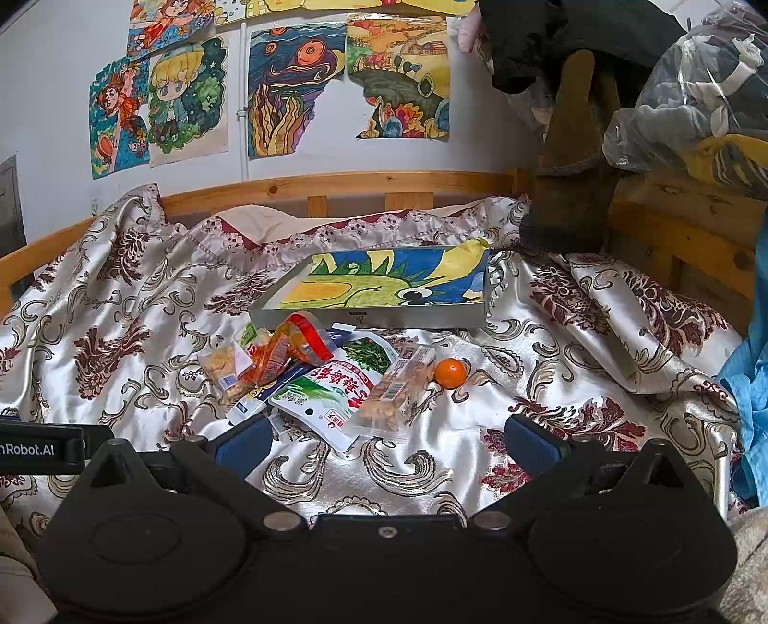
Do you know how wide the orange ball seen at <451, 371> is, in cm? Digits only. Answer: 3.5
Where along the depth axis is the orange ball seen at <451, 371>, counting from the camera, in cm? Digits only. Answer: 38.7
